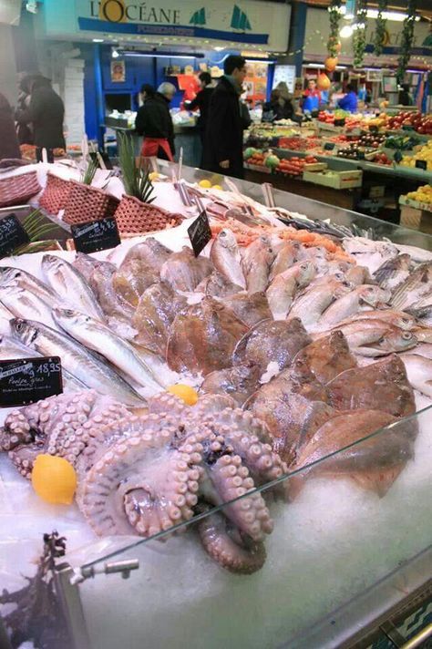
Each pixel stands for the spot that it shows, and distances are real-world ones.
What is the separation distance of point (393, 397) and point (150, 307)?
1116 millimetres

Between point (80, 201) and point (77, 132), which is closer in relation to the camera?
point (80, 201)

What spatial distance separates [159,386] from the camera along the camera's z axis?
2.03 metres

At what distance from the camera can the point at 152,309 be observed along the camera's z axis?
95.6 inches

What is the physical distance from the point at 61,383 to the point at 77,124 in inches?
624

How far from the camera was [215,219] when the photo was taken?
415 cm

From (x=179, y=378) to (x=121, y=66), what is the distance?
650 inches

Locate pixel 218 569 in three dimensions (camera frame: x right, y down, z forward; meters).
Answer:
(0.01, 0.57, 1.27)

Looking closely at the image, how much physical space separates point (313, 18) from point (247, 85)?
9.51 feet

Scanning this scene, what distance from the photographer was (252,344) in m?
2.08

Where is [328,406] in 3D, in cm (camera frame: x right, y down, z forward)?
(36, 26, 177)

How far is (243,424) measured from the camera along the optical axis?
4.71 feet

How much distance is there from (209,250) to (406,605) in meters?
2.29

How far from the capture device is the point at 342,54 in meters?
19.8

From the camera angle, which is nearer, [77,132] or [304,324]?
[304,324]

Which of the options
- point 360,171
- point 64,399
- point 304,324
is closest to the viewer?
point 64,399

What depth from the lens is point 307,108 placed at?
760 inches

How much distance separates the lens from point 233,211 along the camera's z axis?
4.24m

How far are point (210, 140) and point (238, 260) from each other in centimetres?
517

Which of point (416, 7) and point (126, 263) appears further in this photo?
point (416, 7)

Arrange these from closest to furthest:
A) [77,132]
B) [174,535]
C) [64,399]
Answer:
[174,535]
[64,399]
[77,132]

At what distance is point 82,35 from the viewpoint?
44.9 ft

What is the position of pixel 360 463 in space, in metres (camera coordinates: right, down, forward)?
(0.38, 0.37, 1.44)
